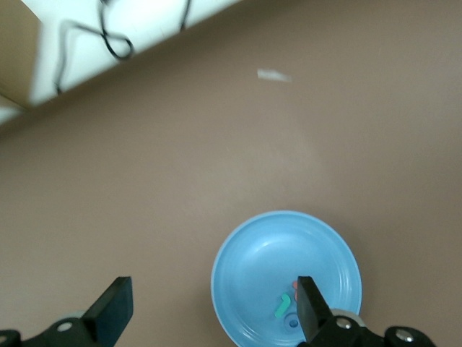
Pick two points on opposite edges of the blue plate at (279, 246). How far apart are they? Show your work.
True size: about 19.7 cm
Opposite edges: (215, 312), (346, 244)
Size in pixels = sqrt((346 - 215)^2 + (312 - 244)^2) = 148 px
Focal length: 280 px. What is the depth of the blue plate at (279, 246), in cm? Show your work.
Distance = focal length * true size / size in pixels = 280 * 19.7 / 148 = 37.3 cm
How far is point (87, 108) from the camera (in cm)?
45.9
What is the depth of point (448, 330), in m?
0.37
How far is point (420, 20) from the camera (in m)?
0.44
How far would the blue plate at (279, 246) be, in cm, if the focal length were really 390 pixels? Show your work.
Distance = focal length * true size / size in pixels = 390 * 19.7 / 148 = 51.9 cm
